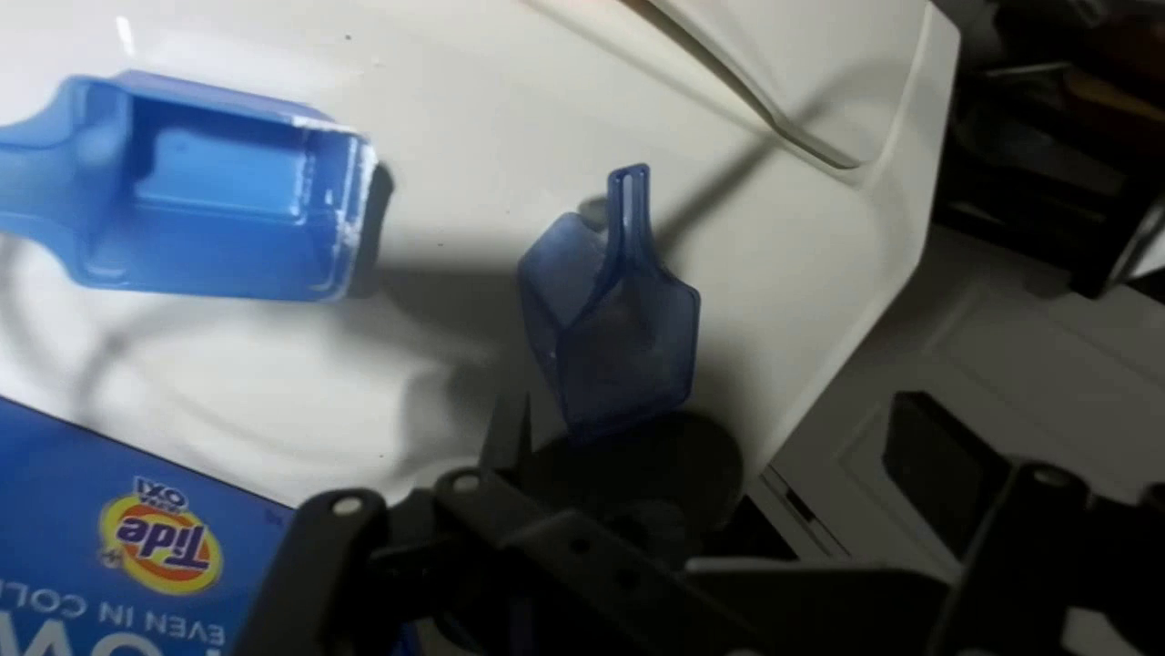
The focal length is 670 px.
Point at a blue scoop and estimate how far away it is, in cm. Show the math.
Location: (218, 199)
Edge pixels: (182, 293), (197, 83)
Size in the image = √((197 - 182)² + (293 - 83)²) = 211 px
True size ≈ 6.7 cm
Distance = focal length × true size / size in the image = 670 × 6.7 / 211 = 21.3 cm
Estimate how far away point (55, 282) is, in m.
0.234
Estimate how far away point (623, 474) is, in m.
0.432
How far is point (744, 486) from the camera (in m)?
0.527
